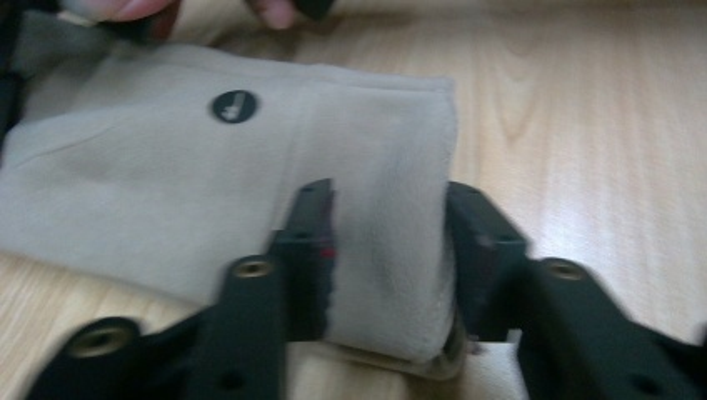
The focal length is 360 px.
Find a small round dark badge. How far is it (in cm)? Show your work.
Pixel: (234, 104)
Endpoints: (212, 106), (257, 106)
Span in the image = 257 − 212 = 45 px
Physical span ≈ 1.7 cm
Distance from the camera = focal length × physical span / span in the image = 360 × 1.7 / 45 = 13.6 cm
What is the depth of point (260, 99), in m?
0.130
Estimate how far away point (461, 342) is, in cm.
8.5
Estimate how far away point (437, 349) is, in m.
0.082
